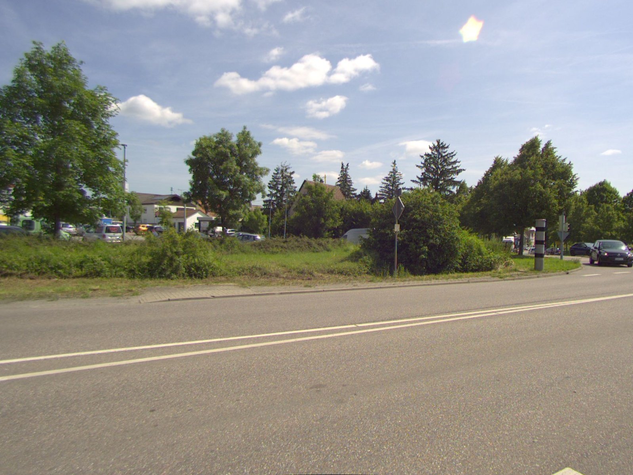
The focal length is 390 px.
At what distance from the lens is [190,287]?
10039 mm

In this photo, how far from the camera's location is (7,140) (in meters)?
17.8

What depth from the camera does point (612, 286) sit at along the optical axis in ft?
40.1

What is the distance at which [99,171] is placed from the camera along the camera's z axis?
1829cm

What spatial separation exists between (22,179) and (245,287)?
13201mm

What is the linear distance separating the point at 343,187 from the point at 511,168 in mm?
40592

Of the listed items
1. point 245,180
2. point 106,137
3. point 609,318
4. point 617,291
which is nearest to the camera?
point 609,318

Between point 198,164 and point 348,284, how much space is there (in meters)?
17.2

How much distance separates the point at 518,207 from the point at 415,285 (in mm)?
26283

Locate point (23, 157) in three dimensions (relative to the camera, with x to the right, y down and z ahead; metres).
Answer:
(-13.46, -3.54, 18.51)

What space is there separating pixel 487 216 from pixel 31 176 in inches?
1224

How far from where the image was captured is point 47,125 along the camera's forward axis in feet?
58.5

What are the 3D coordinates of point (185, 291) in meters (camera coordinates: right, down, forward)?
(-3.17, 1.26, 9.57)

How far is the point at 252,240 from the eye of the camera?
1106 inches

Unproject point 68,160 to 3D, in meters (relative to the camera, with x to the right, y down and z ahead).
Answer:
(-11.13, -3.31, 18.03)

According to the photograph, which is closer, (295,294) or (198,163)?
(295,294)

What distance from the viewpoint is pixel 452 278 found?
1342cm

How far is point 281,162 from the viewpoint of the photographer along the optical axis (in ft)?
236

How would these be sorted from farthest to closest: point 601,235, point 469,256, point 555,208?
point 601,235, point 555,208, point 469,256

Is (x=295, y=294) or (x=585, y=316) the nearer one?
(x=585, y=316)

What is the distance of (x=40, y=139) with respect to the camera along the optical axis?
17.3m

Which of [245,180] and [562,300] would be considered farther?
[245,180]

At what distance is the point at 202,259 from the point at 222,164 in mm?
10888
